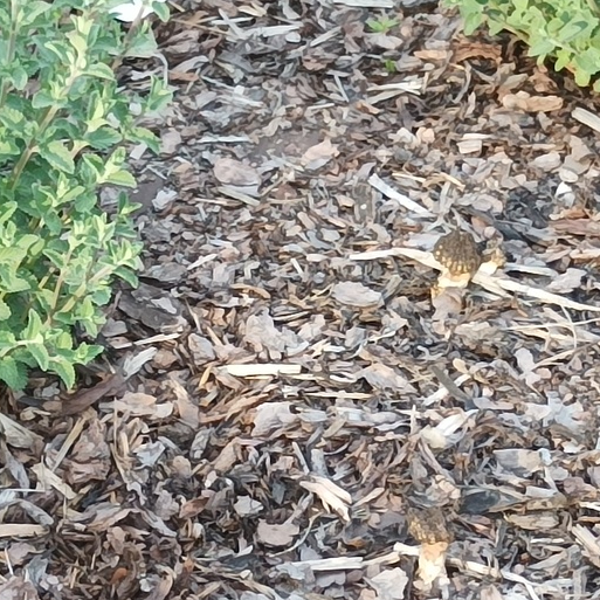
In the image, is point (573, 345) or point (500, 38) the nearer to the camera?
point (573, 345)

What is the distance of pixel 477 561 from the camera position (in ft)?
8.98

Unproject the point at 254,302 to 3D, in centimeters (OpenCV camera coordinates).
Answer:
(-13, 1, 333)

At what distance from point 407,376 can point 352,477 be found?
0.36 m

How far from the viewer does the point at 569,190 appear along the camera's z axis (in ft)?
12.0

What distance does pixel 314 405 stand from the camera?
10.0 ft

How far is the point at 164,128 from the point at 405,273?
0.97 m

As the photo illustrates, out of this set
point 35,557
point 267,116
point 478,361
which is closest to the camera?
point 35,557

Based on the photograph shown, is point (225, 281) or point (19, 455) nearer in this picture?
point (19, 455)

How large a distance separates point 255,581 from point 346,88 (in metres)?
1.88

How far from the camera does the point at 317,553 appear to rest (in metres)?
2.75

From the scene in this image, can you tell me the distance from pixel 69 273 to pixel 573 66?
1.93m

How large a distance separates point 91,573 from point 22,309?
2.09 feet

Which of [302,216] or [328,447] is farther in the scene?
[302,216]

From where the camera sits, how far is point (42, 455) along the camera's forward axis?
2867mm

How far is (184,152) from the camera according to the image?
12.4 feet

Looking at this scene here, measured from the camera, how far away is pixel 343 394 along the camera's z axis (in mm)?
3083

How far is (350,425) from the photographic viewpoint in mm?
3014

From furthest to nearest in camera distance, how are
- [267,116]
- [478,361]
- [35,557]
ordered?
[267,116], [478,361], [35,557]

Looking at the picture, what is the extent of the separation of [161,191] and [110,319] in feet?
1.86

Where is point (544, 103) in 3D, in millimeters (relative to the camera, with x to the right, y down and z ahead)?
(770, -619, 3894)

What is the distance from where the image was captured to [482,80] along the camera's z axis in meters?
4.00

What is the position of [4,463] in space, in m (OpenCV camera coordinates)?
(-0.70, 0.39, 2.83)
